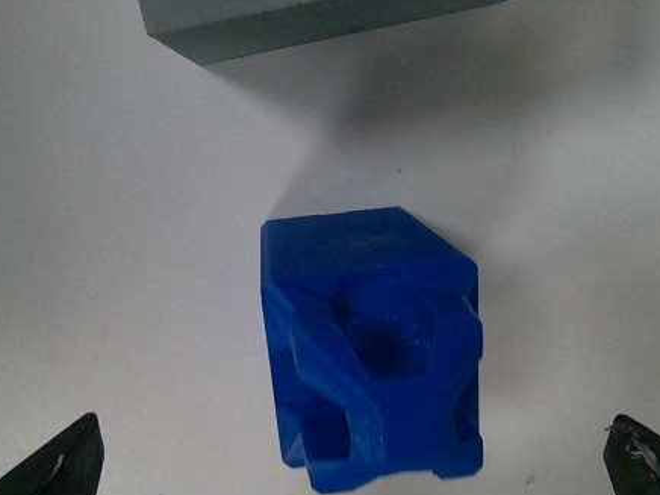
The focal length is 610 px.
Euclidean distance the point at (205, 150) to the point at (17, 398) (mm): 102
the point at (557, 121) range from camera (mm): 196
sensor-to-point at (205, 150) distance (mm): 182
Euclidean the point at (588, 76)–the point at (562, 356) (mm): 93
